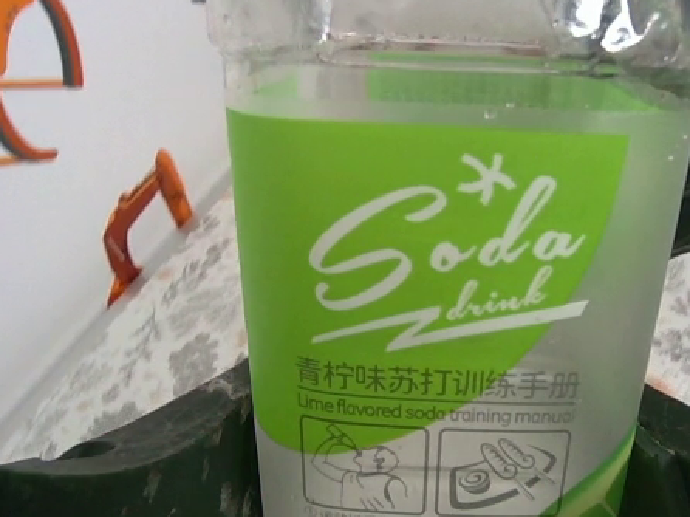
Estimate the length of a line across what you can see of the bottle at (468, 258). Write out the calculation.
Physical size ~ 5.2 cm
Endpoints: (242, 258), (667, 258)
Size in pixels = 667 - 242 = 425 px
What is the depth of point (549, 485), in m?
0.078
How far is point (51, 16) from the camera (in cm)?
58.2
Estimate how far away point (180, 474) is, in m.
0.070
